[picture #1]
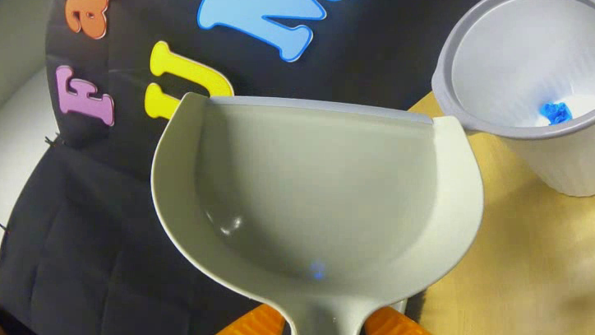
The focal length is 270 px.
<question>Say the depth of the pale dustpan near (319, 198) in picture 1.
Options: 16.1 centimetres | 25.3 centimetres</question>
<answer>16.1 centimetres</answer>
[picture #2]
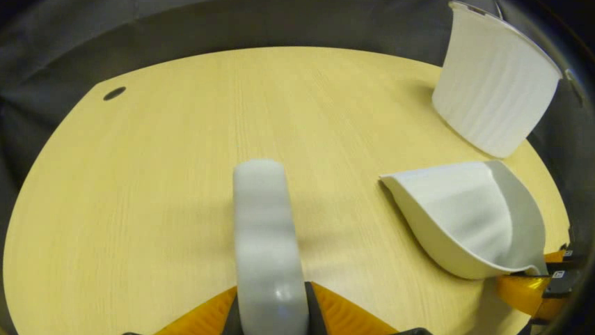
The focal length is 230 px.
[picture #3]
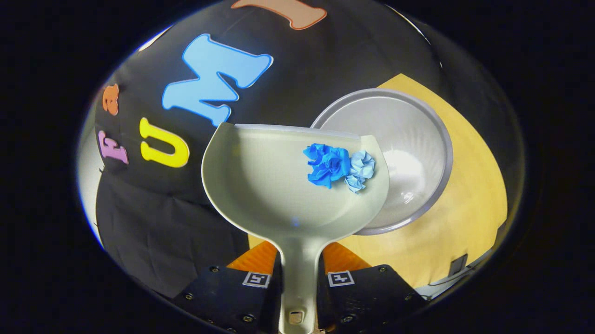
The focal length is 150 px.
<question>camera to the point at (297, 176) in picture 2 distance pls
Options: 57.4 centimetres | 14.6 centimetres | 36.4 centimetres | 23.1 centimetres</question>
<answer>23.1 centimetres</answer>
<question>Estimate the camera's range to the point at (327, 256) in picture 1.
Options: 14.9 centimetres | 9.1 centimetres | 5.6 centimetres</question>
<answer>14.9 centimetres</answer>
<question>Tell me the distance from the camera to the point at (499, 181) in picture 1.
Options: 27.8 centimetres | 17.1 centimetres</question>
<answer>27.8 centimetres</answer>
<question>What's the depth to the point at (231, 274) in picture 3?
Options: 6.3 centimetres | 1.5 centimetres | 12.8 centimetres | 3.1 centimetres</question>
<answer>6.3 centimetres</answer>
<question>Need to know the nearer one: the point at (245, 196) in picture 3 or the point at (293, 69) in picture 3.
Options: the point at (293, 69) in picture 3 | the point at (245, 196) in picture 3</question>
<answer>the point at (245, 196) in picture 3</answer>
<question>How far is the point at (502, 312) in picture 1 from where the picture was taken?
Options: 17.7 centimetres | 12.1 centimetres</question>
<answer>17.7 centimetres</answer>
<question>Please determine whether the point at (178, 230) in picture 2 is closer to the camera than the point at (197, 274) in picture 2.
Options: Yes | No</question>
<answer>No</answer>
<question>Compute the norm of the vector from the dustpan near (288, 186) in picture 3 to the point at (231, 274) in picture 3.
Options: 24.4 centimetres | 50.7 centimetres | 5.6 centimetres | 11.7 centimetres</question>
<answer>11.7 centimetres</answer>
